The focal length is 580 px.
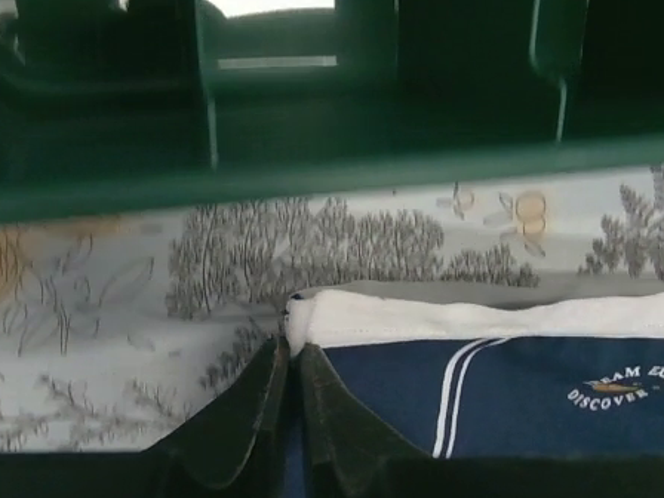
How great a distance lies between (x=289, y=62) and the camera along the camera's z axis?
0.163 meters

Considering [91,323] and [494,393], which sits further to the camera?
[494,393]

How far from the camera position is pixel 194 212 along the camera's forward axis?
6.66 inches

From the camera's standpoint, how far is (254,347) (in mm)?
188

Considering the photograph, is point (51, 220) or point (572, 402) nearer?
point (51, 220)

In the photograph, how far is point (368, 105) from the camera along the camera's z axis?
150mm

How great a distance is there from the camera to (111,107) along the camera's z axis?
0.495 feet

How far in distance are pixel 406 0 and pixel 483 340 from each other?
11.1cm

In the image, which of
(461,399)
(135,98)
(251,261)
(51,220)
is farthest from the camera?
(461,399)

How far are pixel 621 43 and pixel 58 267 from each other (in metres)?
0.169

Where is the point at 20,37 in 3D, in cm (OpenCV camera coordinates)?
(-7.8, -5.3, 14.3)

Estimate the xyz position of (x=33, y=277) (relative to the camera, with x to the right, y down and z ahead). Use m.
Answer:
(-0.086, 0.008, 0.162)

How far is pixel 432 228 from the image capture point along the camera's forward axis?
191 millimetres

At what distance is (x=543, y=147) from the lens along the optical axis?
96mm

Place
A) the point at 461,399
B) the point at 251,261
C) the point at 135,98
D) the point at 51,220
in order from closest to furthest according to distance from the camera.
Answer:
the point at 51,220 < the point at 135,98 < the point at 251,261 < the point at 461,399

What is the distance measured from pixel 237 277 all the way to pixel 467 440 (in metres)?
0.108

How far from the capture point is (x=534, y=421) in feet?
0.727

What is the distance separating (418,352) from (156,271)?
0.090 metres

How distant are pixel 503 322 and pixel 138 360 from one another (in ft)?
0.398

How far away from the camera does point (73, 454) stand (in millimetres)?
33

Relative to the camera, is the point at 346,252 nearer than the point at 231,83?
No

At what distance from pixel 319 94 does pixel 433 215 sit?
5.5 cm

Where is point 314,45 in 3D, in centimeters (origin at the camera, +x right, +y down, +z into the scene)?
(-0.5, -5.6, 16.3)
